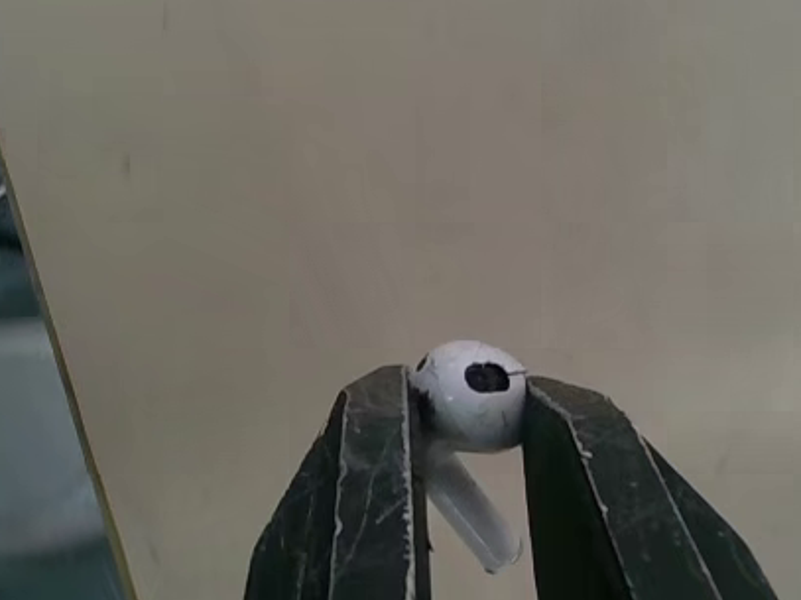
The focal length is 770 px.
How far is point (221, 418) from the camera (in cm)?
12.0
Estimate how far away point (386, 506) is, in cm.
6.7
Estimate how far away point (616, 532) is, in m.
0.06
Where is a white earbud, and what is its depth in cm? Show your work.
Location: (469, 384)
Edge pixels: (469, 341), (469, 547)
Size in the image = 547 - 341 = 206 px
Physical size ≈ 2.7 cm
Depth = focal length * physical size / size in the image = 770 * 2.7 / 206 = 10.1 cm
